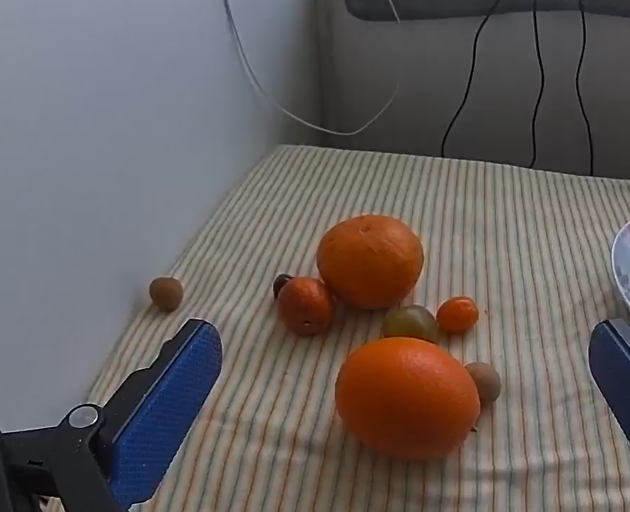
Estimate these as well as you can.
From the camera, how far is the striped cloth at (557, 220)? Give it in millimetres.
I'd say 354 millimeters.
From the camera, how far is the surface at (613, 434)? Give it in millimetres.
I'd say 202 millimeters.
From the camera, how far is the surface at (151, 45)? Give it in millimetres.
I'd say 292 millimeters.
